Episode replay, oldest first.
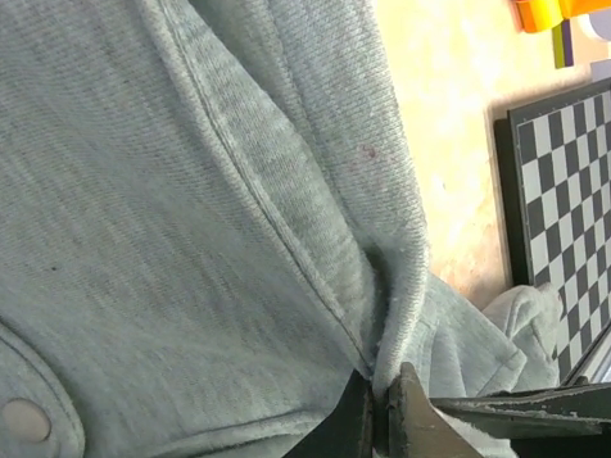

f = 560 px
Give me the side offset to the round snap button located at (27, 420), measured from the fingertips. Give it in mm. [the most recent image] Left by 111 mm
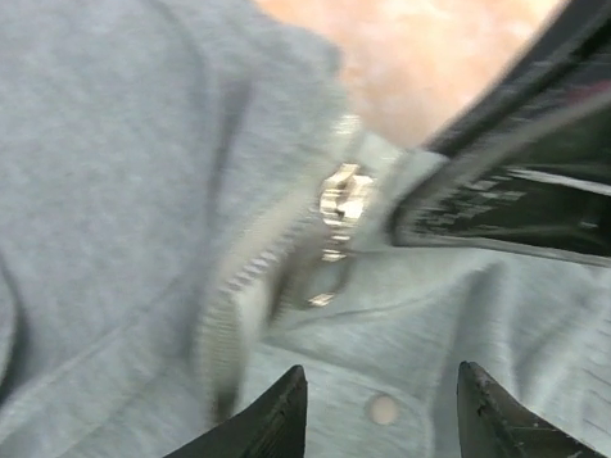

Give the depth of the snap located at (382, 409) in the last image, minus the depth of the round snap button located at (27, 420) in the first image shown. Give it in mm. 111 mm
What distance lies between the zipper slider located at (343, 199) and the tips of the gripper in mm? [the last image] 49 mm
